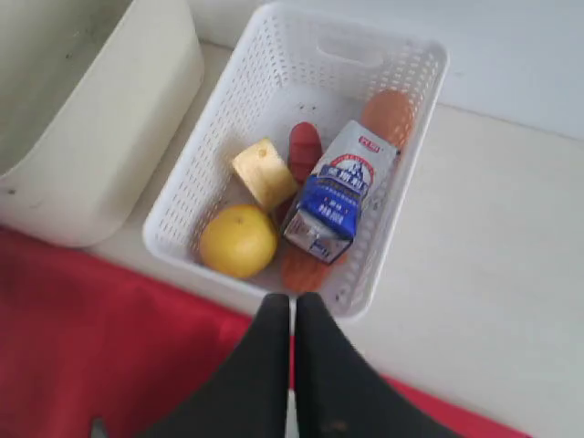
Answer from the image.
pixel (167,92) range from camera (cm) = 35.2
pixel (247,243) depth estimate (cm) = 30.7
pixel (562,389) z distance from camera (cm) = 30.7
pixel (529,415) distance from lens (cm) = 30.3
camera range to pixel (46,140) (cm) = 24.3
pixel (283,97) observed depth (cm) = 40.1
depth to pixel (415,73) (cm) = 33.9
